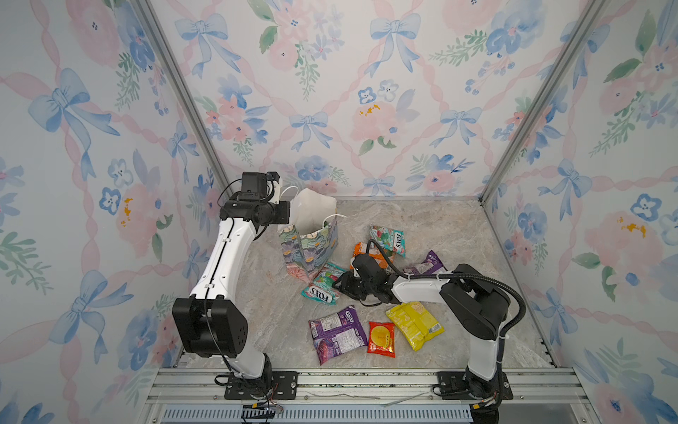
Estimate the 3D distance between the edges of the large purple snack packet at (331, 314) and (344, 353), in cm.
12.2
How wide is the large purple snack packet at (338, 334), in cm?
16.4
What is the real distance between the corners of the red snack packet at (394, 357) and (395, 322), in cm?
10.2
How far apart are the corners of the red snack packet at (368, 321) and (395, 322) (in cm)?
8.6
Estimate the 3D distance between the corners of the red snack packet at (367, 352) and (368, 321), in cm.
9.2
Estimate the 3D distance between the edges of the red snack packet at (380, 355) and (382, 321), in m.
0.099
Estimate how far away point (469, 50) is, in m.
0.810
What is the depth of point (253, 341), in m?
0.833
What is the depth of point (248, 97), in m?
0.910
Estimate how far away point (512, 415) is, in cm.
72.4
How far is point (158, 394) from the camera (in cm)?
74.1
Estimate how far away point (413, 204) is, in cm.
121.7
